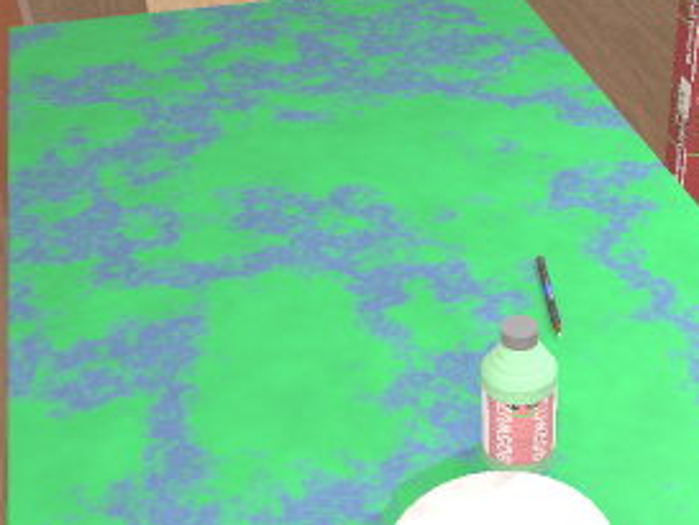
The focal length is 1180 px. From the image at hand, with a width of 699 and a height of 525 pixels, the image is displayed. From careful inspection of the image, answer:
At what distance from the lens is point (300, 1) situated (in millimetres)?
1823

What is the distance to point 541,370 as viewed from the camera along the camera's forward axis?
919mm

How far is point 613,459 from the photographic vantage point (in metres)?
0.976

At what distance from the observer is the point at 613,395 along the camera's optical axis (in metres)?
1.042

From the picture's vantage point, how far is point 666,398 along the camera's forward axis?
3.388ft

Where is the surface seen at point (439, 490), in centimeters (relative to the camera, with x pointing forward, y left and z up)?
(94.7, -7.1, -18.3)

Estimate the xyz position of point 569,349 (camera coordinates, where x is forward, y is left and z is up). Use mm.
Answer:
(1102, -207, -82)

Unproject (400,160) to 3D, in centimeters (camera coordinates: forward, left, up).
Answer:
(141.8, -6.2, 12.1)

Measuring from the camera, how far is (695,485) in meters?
0.941

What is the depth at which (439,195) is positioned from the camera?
134.6cm

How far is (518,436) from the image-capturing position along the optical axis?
94.2 centimetres

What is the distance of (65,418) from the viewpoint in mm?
1085
